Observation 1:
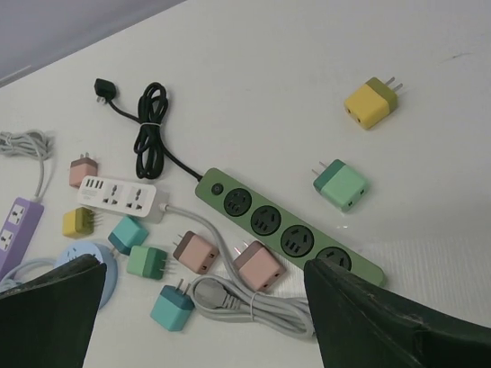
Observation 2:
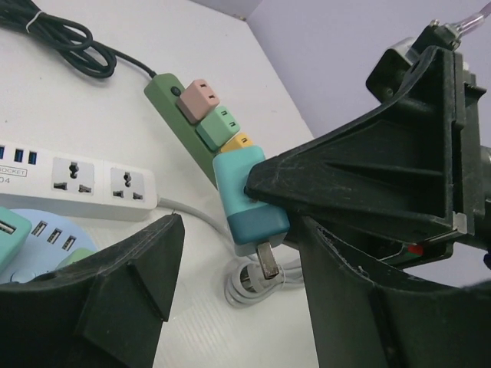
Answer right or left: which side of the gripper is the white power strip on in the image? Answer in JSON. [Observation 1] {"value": "left"}
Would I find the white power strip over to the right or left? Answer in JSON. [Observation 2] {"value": "left"}
